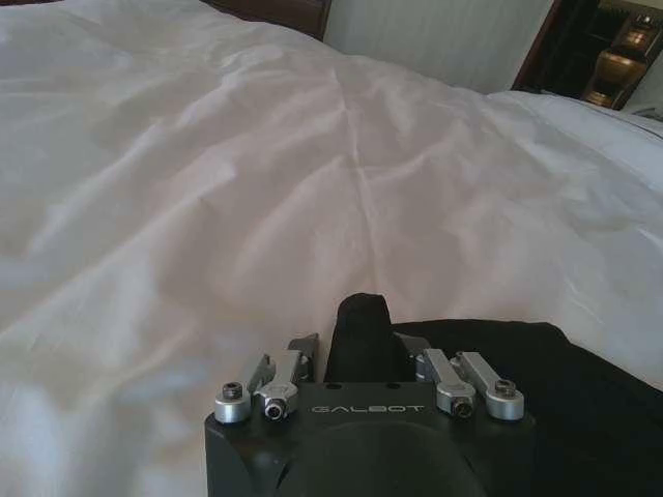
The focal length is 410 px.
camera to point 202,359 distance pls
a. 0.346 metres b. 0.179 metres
b. 0.179 metres
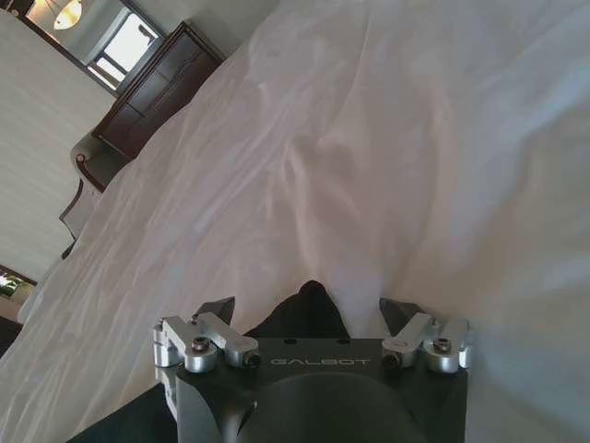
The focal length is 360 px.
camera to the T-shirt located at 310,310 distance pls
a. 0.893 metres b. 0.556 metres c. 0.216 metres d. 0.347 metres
c. 0.216 metres
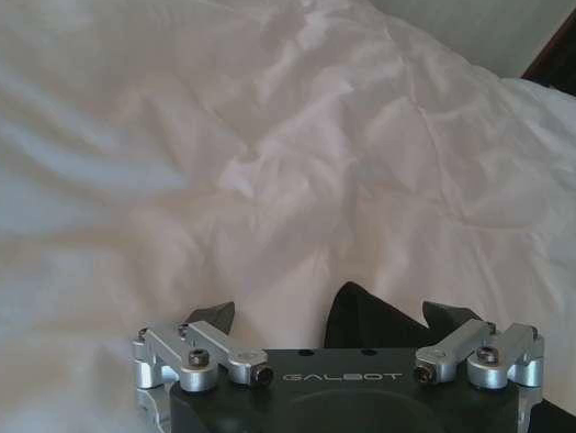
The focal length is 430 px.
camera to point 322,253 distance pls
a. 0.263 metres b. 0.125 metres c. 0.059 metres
a. 0.263 metres
